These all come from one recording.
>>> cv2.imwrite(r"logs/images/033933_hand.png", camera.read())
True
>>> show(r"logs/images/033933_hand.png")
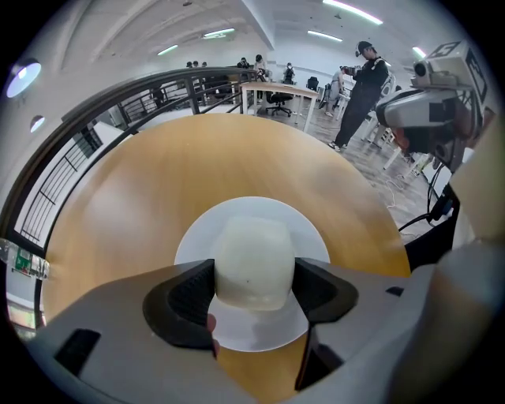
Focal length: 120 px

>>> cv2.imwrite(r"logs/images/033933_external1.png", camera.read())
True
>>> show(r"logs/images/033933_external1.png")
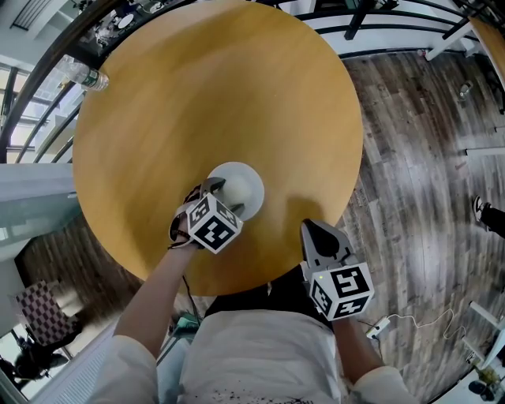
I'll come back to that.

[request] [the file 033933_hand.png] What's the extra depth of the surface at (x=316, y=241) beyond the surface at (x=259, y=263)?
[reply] 43 millimetres
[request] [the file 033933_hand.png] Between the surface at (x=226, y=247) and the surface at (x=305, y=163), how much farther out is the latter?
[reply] 126 millimetres
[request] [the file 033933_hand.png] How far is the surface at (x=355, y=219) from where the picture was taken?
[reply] 136 millimetres
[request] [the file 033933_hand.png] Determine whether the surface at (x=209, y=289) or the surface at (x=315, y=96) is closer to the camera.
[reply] the surface at (x=209, y=289)
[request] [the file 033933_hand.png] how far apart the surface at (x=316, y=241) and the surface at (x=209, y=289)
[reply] 105 millimetres
